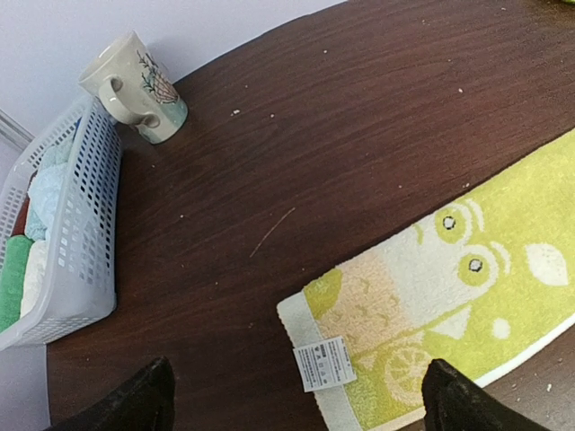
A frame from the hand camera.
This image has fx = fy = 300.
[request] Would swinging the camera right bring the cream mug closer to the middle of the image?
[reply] No
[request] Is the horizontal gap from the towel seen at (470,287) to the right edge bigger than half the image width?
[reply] No
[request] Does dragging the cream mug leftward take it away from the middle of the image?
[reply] Yes
